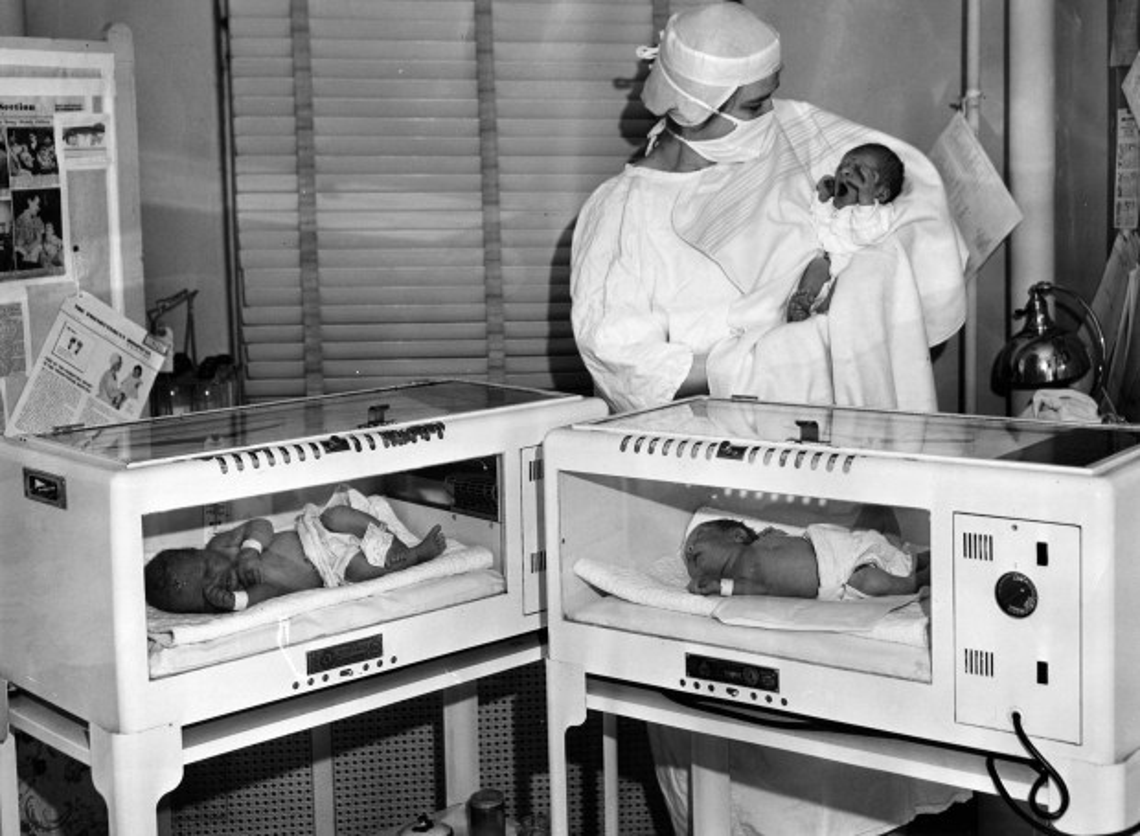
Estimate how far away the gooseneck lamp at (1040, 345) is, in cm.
253.9
